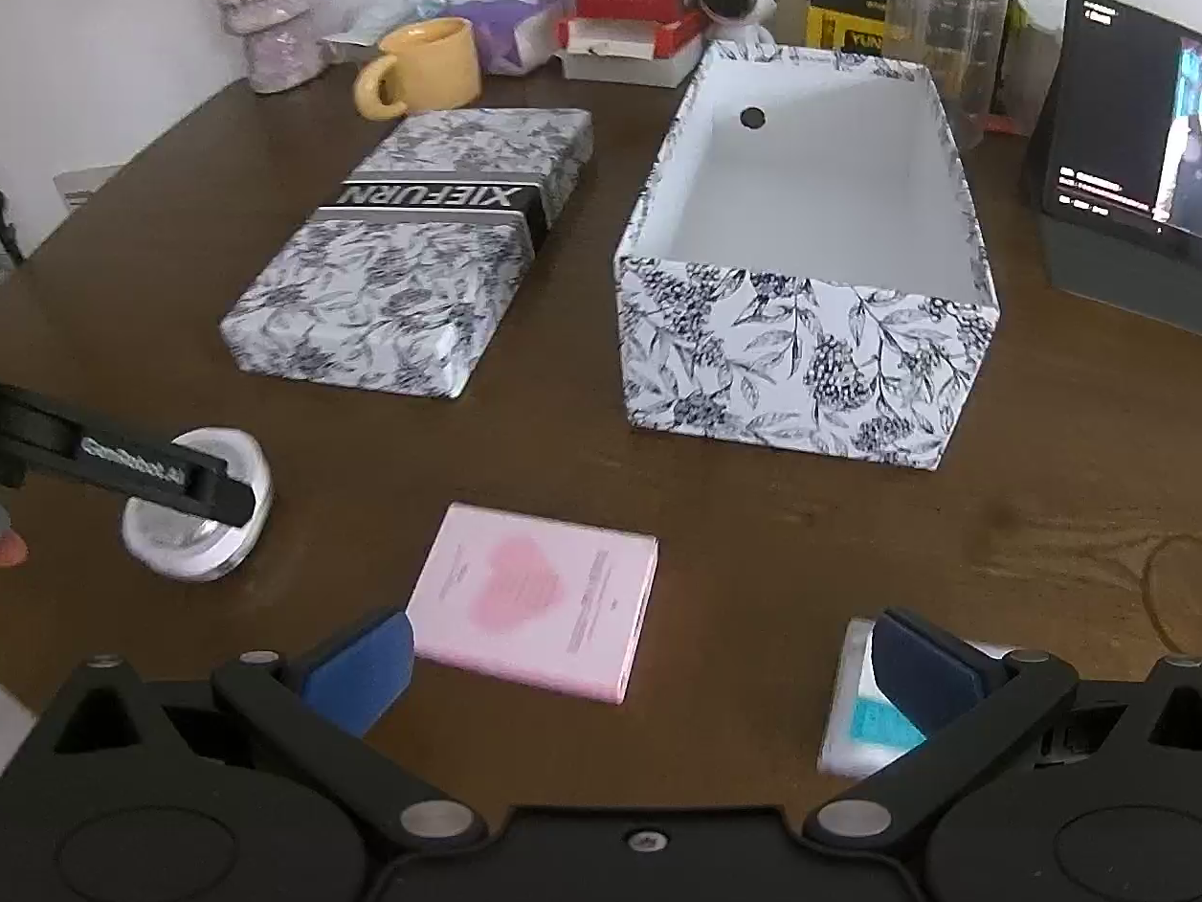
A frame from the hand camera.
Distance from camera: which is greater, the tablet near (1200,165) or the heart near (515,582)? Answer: The tablet.
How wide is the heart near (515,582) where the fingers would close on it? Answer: 3.9 centimeters.
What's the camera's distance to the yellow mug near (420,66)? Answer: 56.9 centimeters.
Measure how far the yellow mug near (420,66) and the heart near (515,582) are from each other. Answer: 51.7 centimeters.
